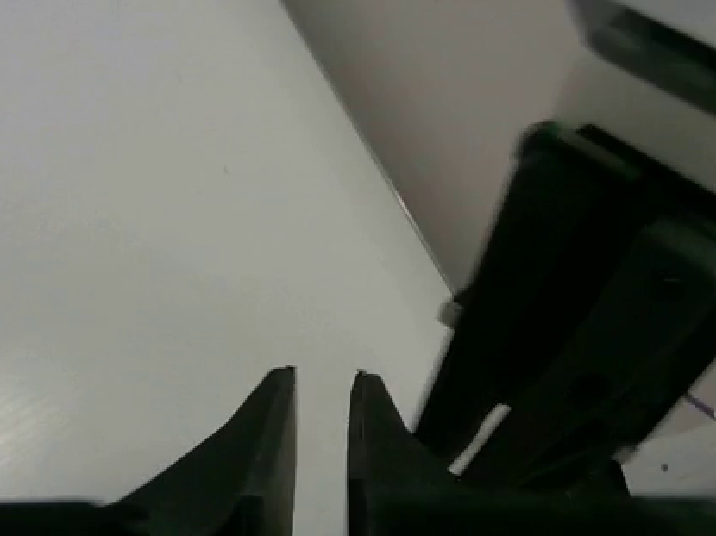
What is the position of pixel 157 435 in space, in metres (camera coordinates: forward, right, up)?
(0.413, -0.125, -0.104)

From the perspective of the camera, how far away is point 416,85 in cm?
90.4

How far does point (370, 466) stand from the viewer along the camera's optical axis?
8.9cm

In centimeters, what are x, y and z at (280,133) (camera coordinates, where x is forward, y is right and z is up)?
(69.1, -7.9, 13.6)

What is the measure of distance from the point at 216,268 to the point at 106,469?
0.623 ft

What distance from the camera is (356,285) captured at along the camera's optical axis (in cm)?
66.8

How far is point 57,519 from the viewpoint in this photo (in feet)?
0.120

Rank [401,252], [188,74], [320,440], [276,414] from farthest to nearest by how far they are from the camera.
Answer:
[401,252] > [188,74] > [320,440] > [276,414]

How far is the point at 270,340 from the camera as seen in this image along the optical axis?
1.751ft

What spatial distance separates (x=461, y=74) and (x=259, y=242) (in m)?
0.428

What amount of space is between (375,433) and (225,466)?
2.4 centimetres

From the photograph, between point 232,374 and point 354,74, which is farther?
point 354,74

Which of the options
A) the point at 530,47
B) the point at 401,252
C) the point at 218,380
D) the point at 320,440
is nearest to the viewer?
the point at 218,380

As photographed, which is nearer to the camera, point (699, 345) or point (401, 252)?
point (699, 345)

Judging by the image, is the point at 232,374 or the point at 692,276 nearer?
the point at 692,276

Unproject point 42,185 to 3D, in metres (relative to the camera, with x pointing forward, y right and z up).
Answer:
(0.437, -0.205, 0.054)

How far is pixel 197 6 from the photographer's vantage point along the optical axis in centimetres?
68.5

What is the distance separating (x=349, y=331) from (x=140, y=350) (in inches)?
9.03

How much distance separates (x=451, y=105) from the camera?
892mm

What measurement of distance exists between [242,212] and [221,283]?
0.085 m

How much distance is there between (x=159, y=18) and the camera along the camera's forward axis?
62.4cm

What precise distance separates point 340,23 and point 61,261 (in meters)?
0.619

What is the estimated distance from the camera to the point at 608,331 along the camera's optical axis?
0.527ft
